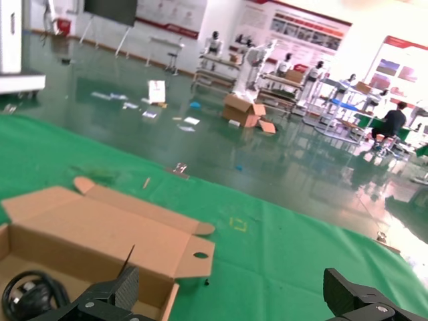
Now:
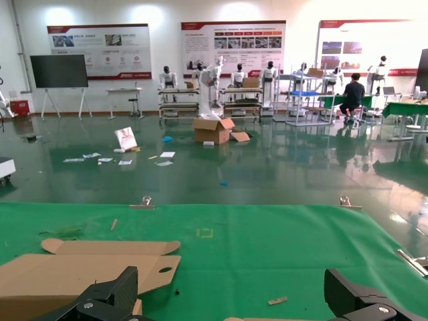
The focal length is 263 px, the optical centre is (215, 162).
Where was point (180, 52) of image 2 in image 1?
[234, 21]
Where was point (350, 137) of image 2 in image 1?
[373, 163]
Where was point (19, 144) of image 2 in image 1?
[52, 63]
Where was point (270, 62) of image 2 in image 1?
[320, 62]
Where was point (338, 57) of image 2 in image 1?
[390, 79]
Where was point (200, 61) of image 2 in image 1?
[251, 38]
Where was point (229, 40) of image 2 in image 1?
[287, 25]
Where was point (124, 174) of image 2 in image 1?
[143, 126]
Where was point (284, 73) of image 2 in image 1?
[330, 77]
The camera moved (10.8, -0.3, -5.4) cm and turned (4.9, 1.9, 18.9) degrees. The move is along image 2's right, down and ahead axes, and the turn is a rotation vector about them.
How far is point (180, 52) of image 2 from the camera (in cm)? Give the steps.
Same point in image 1: (234, 21)
Lens distortion: small
Without the rotation = (234, 21) rotated by (-4.9, -1.9, -18.9) degrees = (184, 51)
Parallax in x = 184 − 180 = 4 px, too small to triangulate
Estimated depth ≈ 666.4 cm
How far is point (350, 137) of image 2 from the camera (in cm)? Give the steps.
Same point in image 1: (373, 163)
Lens distortion: small
Without the rotation = (373, 163) rotated by (-4.9, -1.9, -18.9) degrees = (357, 136)
Parallax in x = 357 − 350 = 7 px, too small to triangulate
Estimated depth ≈ 535.6 cm
